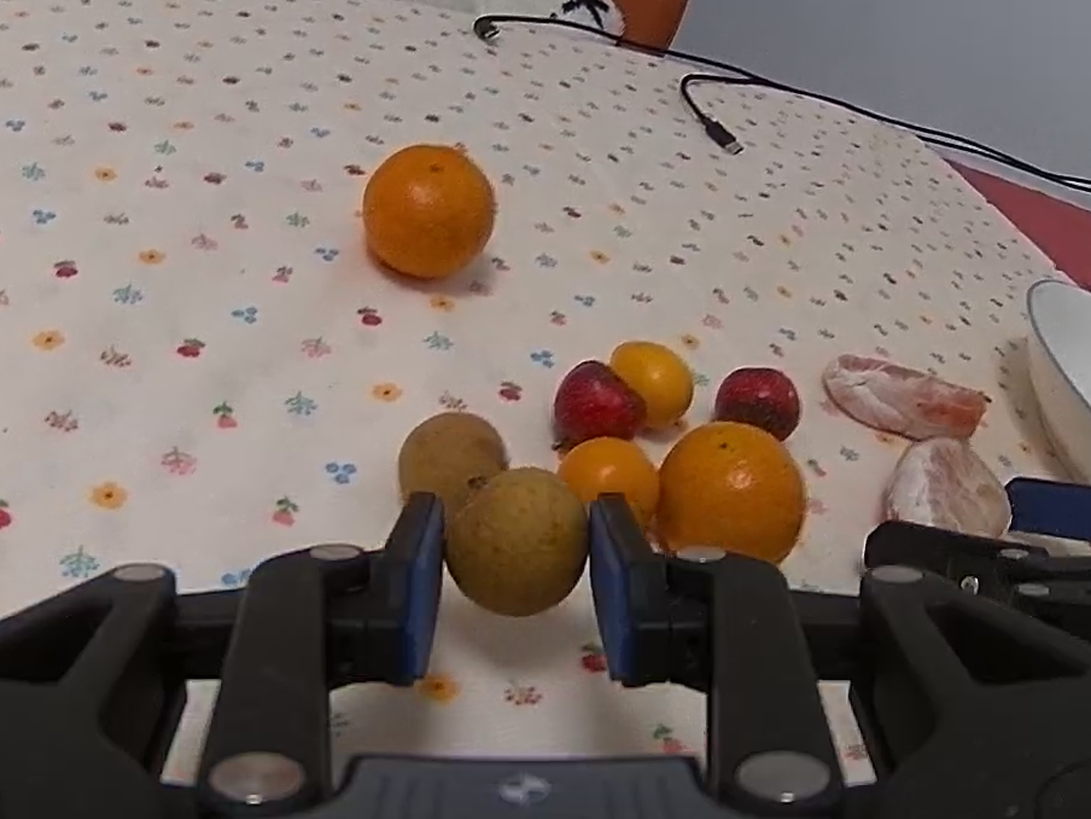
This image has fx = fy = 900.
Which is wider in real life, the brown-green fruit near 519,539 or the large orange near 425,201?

the large orange

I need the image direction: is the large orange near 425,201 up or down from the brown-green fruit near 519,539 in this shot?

up

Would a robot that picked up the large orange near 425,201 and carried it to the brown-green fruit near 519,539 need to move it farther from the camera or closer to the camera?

closer

